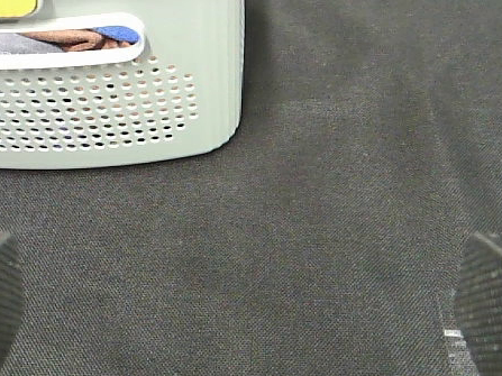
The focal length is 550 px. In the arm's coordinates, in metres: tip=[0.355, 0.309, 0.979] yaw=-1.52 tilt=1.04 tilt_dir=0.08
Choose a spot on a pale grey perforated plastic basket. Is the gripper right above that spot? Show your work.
Pale grey perforated plastic basket: pixel (111, 108)
Spot straight below the gripper: below the image
Error right in the image ≈ -0.093 m
Error up in the image ≈ 0.198 m
Image right, in the arm's axes = (cos(yaw), sin(yaw)) = (cos(-1.52), sin(-1.52)) = (0.051, -0.999)
Image up, in the arm's axes = (-sin(yaw), cos(yaw)) = (0.999, 0.051)
Move = error right * image right + error up * image up = -0.093 * (0.051, -0.999) + 0.198 * (0.999, 0.051) = (0.193, 0.103) m
Target = tip + move = (0.355, 0.309) + (0.193, 0.103) = (0.548, 0.412) m
Length of the move = sqrt(0.193^2 + 0.103^2) = 0.219 m
Lined up (within 0.02 m)? 0.219 >= 0.02, so no
